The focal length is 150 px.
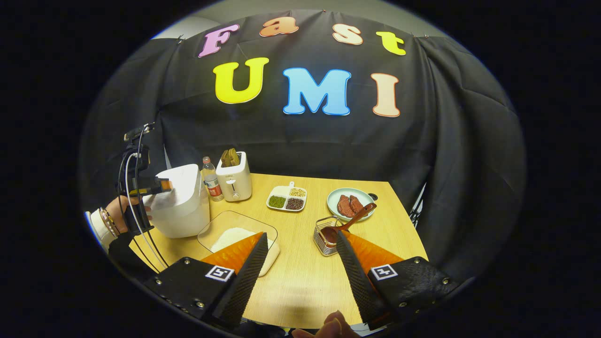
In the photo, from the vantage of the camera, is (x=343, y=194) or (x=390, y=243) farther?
(x=343, y=194)

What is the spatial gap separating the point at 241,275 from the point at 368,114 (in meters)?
0.833

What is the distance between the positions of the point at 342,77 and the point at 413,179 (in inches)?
31.46

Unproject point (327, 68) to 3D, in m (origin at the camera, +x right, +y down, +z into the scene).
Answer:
(0.130, -0.586, 0.588)

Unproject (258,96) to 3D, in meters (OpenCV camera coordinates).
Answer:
(-0.222, -0.437, 0.665)

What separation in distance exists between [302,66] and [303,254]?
899mm

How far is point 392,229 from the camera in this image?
459 millimetres

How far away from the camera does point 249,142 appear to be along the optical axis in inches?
31.00

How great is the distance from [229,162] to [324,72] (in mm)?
661

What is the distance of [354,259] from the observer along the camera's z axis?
0.296ft

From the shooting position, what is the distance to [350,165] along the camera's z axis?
2.711ft

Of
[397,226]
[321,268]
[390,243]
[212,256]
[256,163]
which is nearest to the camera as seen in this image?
[212,256]

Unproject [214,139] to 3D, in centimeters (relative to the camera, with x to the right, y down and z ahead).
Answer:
(-51.5, -21.0, 76.7)

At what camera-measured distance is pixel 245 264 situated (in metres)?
0.082

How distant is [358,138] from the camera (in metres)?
0.750

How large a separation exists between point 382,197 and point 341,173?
0.975ft

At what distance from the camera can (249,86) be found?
633 mm

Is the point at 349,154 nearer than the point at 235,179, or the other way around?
the point at 235,179

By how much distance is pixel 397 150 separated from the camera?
2.479 feet

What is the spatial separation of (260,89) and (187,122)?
52.3 centimetres

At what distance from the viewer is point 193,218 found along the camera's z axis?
34.3 centimetres

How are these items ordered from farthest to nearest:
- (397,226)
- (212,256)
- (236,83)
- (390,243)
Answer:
1. (236,83)
2. (397,226)
3. (390,243)
4. (212,256)

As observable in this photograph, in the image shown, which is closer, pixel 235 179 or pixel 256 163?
pixel 235 179
